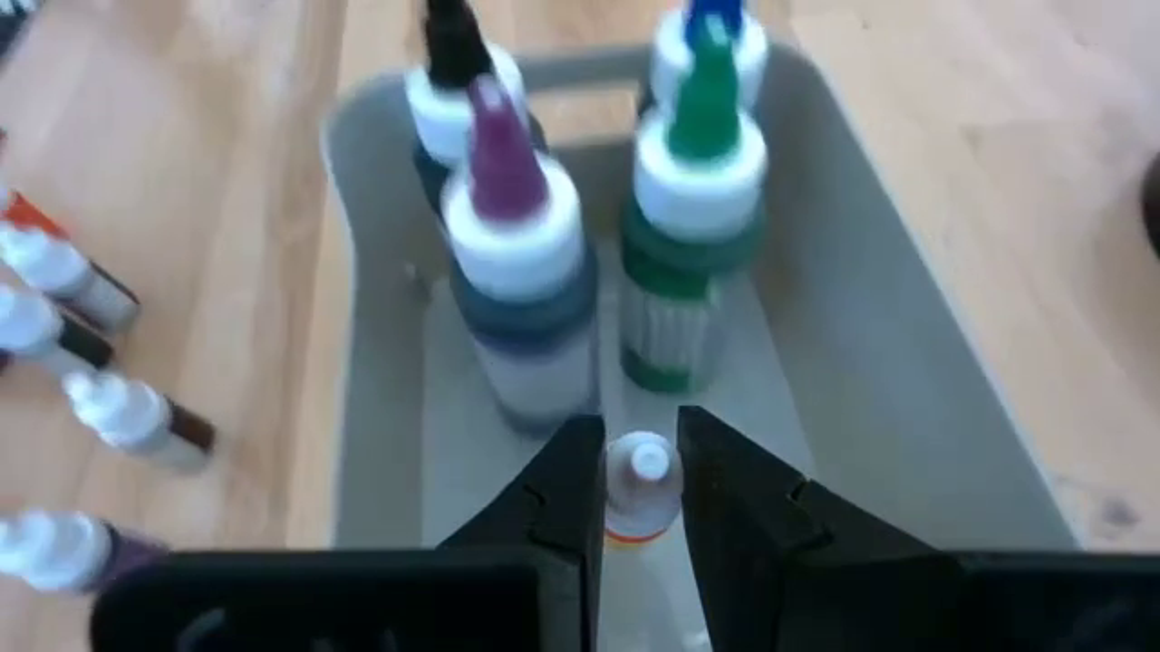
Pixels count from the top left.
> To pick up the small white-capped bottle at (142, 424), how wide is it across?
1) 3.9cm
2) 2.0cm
2)
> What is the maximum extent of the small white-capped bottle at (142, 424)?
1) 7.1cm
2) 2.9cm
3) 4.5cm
3)
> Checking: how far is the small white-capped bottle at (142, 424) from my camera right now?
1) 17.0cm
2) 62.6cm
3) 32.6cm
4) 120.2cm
1)
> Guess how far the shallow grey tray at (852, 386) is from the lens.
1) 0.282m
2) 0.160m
2)
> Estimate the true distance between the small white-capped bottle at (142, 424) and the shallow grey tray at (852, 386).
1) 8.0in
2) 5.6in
1)
